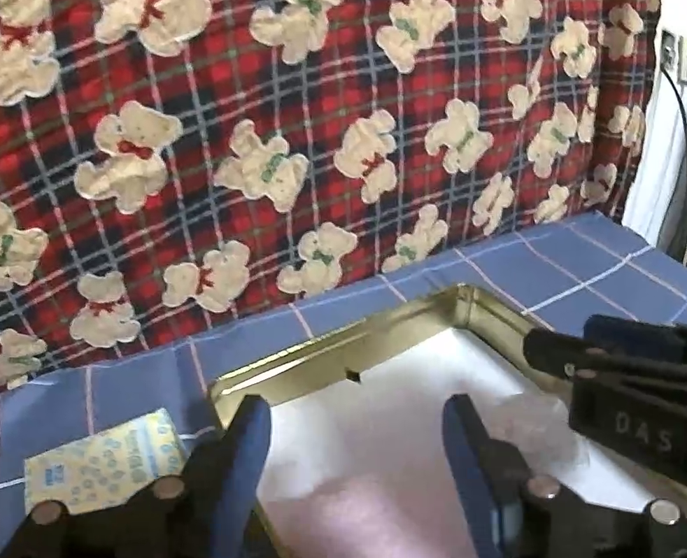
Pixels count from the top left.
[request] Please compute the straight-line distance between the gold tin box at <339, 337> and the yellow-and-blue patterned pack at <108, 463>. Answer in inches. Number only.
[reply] 6.1
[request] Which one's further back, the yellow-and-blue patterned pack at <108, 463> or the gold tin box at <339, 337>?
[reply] gold tin box
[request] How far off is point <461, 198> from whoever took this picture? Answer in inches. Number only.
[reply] 16.1
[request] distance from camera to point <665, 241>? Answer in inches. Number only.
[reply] 26.0
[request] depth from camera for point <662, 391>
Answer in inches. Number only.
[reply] 3.7
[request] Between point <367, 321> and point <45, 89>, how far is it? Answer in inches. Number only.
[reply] 9.8
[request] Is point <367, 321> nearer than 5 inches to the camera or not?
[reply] No
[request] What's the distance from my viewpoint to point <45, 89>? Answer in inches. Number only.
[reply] 7.3
